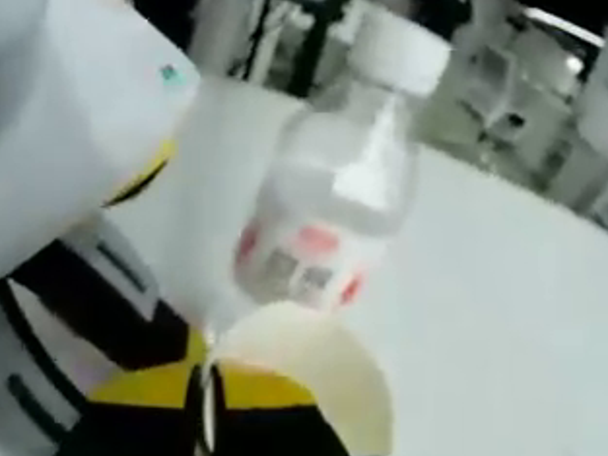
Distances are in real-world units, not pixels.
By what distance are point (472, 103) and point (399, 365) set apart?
3157 mm

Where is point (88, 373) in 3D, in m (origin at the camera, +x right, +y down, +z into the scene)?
(-0.097, 0.072, 0.167)

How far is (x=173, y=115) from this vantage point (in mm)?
72

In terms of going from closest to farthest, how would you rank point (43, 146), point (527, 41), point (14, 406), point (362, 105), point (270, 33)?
point (43, 146) < point (14, 406) < point (362, 105) < point (270, 33) < point (527, 41)

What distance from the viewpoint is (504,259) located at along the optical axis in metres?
0.428

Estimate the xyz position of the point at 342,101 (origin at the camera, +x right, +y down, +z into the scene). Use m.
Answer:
(0.014, -0.041, 0.133)

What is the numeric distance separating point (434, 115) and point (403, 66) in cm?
333.7

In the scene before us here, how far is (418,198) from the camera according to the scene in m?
0.450

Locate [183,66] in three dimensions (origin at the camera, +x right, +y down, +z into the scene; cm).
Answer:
(-2.4, -3.3, 7.8)

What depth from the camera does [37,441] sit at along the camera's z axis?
7.7 cm

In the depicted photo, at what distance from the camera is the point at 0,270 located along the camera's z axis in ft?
0.191

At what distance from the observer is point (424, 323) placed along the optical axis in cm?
29.8

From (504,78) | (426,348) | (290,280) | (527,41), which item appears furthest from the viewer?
(527,41)

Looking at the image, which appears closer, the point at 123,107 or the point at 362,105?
the point at 123,107

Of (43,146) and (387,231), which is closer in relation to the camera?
(43,146)

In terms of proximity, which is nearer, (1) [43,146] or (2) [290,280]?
(1) [43,146]

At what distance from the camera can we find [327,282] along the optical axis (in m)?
0.153

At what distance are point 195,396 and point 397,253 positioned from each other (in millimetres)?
275

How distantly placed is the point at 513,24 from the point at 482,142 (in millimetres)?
1804

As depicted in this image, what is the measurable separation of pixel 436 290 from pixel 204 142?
0.802ft

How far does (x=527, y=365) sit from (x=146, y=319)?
31.5 centimetres

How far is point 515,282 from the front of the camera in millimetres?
401

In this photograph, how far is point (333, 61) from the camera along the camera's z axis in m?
1.859
